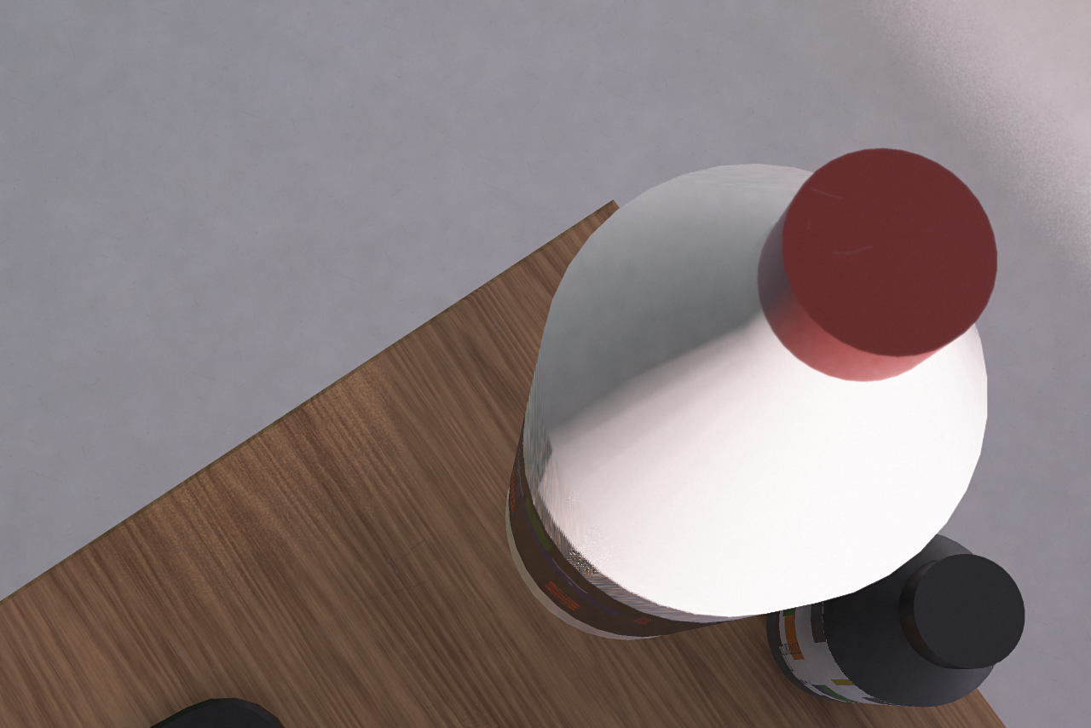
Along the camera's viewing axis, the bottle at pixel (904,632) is 0.362 m out.
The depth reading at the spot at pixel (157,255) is 1.343 m.
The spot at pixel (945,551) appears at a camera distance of 0.381 m.
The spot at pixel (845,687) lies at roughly 0.413 m from the camera.
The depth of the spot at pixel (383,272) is 1.352 m.
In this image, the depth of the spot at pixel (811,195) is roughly 0.184 m.
